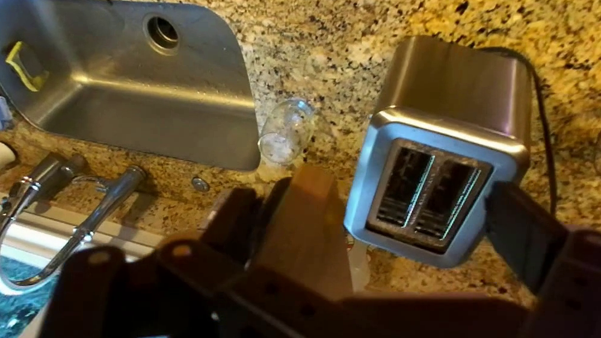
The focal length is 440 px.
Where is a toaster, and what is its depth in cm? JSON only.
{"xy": [446, 135], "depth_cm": 50.8}
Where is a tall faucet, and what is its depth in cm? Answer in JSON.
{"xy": [56, 172], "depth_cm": 121.1}
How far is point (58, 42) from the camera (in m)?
1.280
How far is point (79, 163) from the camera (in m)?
1.232
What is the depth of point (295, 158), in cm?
91.7
